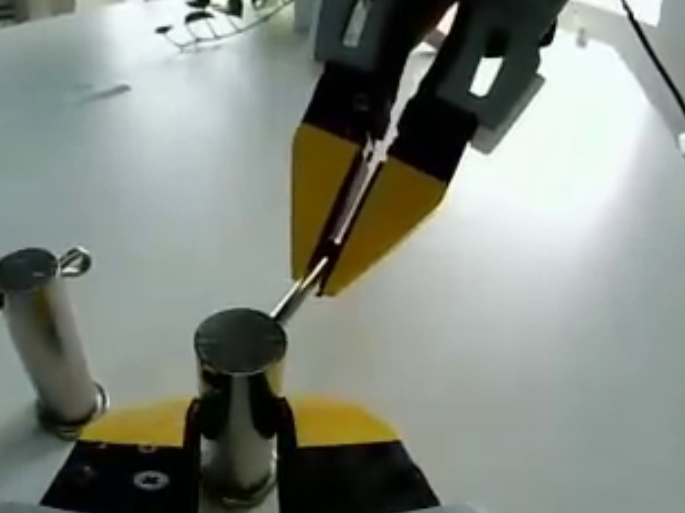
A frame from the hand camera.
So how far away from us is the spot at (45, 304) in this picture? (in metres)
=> 0.100 m.
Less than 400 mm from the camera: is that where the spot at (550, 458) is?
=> Yes.
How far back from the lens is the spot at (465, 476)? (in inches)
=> 5.7 in.
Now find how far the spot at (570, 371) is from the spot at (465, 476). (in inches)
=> 3.0 in.
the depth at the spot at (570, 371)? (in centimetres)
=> 18.9 cm.
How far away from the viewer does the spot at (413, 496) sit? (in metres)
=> 0.080 m.
